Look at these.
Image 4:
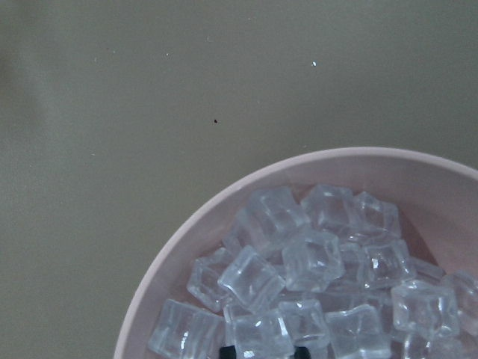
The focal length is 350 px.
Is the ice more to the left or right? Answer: right
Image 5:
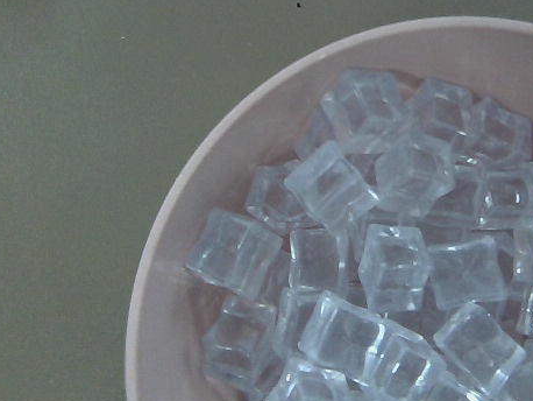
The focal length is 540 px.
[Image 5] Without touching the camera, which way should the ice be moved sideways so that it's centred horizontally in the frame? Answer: left
